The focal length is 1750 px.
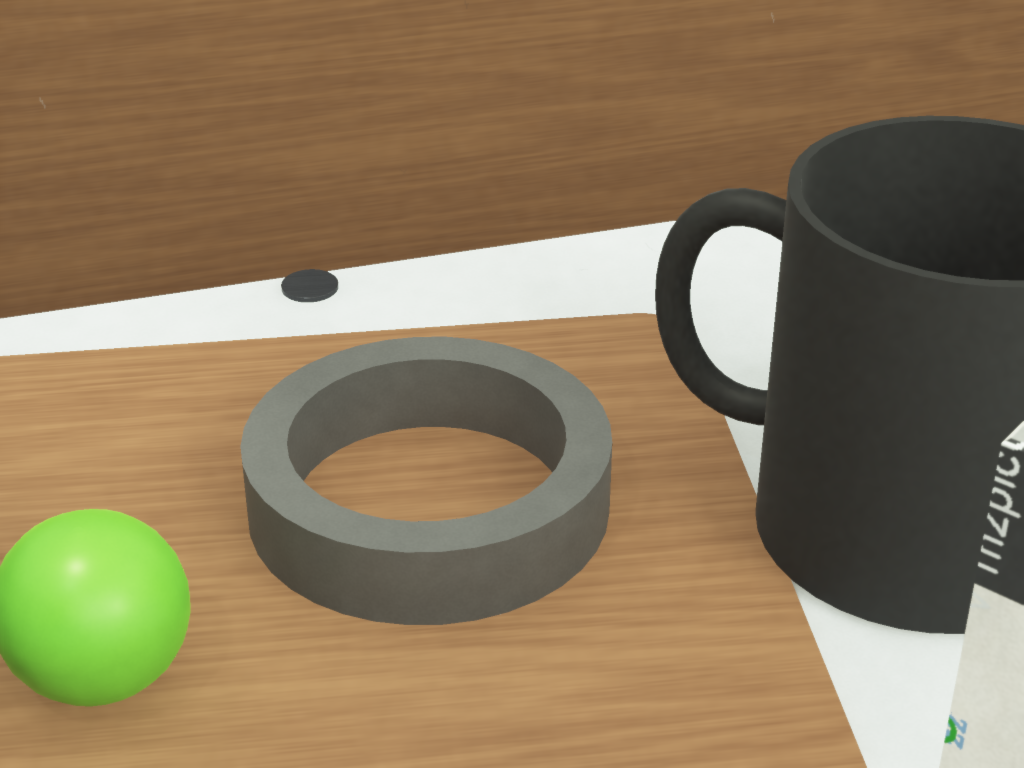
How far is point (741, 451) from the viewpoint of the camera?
1.693 ft

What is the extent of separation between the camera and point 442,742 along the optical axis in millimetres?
414

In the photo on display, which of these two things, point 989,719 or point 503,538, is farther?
point 503,538

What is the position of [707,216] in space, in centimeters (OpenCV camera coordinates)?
(5.1, -4.4, 45.9)

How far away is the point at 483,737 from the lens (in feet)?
1.364

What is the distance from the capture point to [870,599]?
44.6 centimetres

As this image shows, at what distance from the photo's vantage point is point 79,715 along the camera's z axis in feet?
1.383

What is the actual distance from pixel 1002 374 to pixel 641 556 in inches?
4.54

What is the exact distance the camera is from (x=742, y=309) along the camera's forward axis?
583mm

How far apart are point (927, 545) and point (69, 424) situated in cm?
25.3

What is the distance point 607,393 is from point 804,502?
0.104 meters

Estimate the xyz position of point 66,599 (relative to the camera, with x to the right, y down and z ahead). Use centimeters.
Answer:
(-10.1, 4.9, 39.6)

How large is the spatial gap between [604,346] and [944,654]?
16.2cm

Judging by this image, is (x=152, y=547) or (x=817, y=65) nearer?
(x=152, y=547)

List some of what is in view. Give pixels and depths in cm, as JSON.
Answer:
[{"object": "coin", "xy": [309, 285], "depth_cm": 59.1}, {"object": "mug", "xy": [877, 358], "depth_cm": 41.0}]

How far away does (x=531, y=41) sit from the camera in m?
0.919

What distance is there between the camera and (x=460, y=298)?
0.589 m

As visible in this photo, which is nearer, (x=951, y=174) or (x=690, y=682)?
(x=690, y=682)
